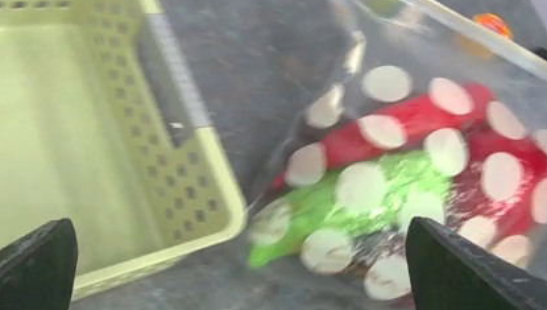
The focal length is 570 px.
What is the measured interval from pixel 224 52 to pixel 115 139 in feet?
0.44

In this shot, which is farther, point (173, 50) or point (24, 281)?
point (173, 50)

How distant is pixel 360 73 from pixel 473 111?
0.252 feet

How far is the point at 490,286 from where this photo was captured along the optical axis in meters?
0.10

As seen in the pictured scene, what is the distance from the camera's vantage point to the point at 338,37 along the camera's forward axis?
55.5 cm

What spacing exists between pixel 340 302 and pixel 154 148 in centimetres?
17.6

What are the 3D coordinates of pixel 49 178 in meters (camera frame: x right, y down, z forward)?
(-0.138, 0.015, 0.344)

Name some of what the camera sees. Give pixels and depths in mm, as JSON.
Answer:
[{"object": "bag", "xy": [419, 176], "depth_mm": 338}]

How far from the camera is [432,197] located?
0.34 metres

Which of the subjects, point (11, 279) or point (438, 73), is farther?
point (438, 73)

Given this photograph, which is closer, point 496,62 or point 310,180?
point 310,180

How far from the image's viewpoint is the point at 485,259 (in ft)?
0.38

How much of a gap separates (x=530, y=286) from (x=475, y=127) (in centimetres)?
27.6

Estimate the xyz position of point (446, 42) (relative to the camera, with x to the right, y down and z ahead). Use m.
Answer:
(0.116, -0.075, 0.389)

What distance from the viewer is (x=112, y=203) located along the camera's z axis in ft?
1.17

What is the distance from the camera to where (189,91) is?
0.33 metres

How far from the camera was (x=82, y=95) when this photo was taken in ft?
1.25

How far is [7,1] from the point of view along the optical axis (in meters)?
0.35
